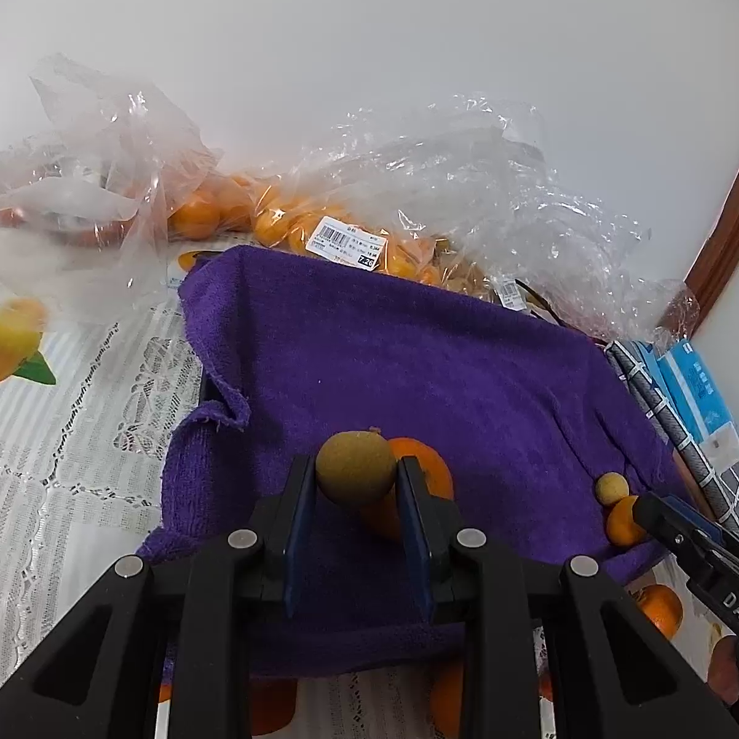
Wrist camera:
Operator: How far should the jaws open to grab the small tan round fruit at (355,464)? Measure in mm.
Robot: Maybe 24 millimeters.
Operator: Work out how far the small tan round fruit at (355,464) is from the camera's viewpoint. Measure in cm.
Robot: The camera is 11.1 centimeters from the small tan round fruit at (355,464).
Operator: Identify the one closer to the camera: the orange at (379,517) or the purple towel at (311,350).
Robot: Going with the orange.
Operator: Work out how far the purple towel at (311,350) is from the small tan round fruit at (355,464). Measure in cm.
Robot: 11.4 centimeters
